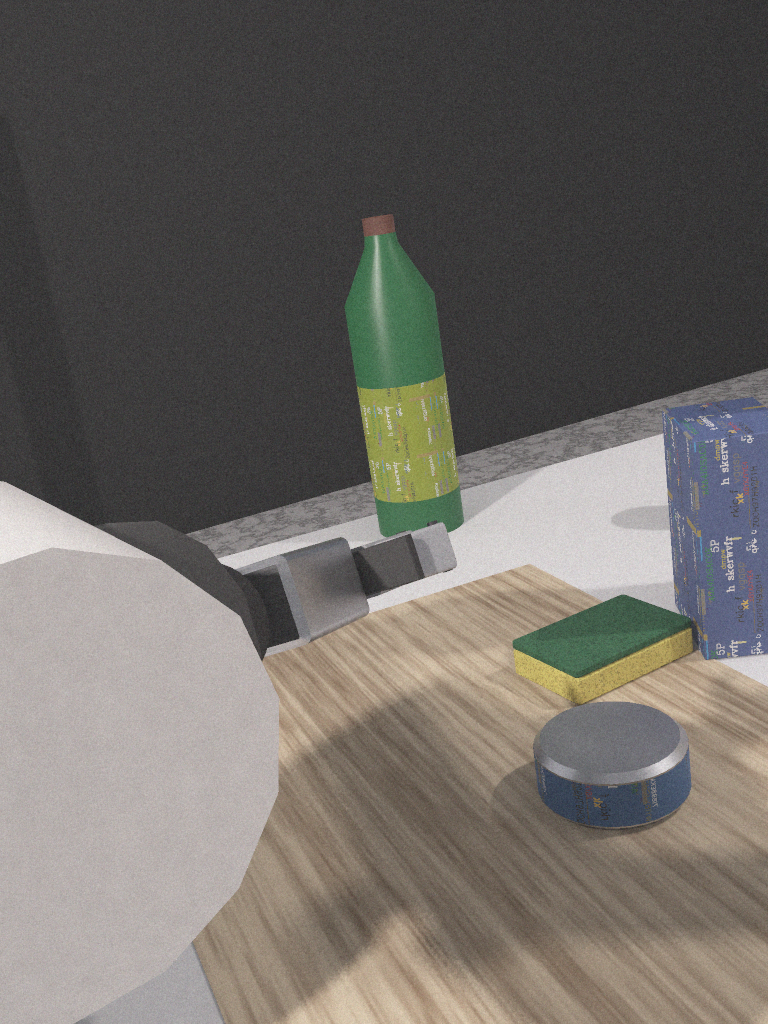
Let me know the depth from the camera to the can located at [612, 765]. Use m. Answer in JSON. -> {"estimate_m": 0.563}
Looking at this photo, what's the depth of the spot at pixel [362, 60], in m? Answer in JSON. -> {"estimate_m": 3.381}
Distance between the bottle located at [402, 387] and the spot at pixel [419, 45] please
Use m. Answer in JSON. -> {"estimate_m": 2.820}
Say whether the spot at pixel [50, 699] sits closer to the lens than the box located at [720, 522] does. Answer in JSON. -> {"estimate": true}
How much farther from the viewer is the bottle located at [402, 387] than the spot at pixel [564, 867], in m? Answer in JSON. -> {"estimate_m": 0.468}
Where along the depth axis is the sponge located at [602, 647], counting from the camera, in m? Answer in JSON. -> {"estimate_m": 0.714}
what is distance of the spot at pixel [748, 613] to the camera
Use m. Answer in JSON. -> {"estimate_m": 0.718}
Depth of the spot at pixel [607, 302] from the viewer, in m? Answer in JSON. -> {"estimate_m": 4.012}
